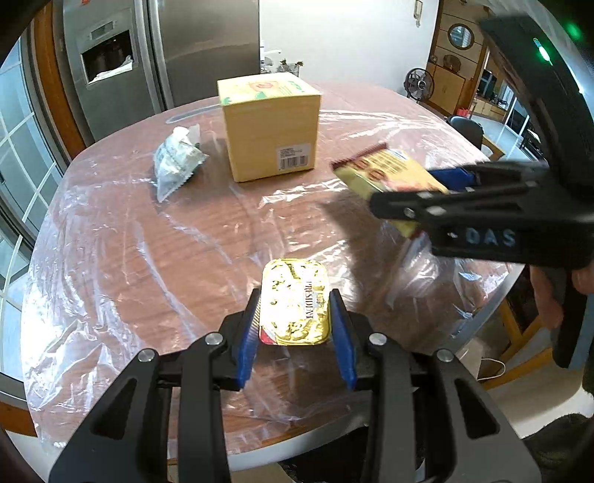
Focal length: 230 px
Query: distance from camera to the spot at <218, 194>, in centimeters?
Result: It's roughly 17.7 centimeters from the lens.
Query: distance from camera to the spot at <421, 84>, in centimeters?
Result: It's roughly 155.7 centimeters from the lens.
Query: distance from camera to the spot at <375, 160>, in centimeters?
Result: It's roughly 15.3 centimeters from the lens.
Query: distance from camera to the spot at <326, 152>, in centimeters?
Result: It's roughly 21.7 centimeters from the lens.
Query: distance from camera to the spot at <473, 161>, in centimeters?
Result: It's roughly 25.1 centimeters from the lens.
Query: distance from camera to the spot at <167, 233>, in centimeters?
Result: It's roughly 15.2 centimeters from the lens.
